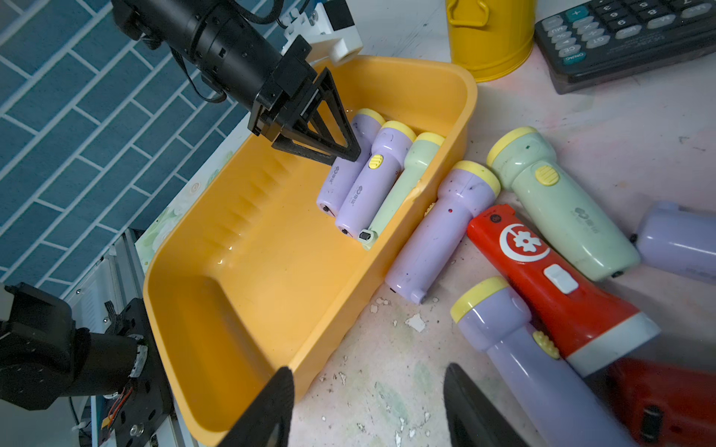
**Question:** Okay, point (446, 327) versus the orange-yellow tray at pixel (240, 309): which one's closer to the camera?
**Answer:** Point (446, 327), it seems.

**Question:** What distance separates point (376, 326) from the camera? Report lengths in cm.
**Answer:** It's 23.4 cm away.

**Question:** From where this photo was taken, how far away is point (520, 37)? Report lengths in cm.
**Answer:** Approximately 26.7 cm.

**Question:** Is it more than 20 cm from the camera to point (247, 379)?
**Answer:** Yep

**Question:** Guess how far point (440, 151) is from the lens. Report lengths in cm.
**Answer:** About 19.7 cm from the camera.

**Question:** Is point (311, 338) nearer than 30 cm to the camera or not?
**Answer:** Yep

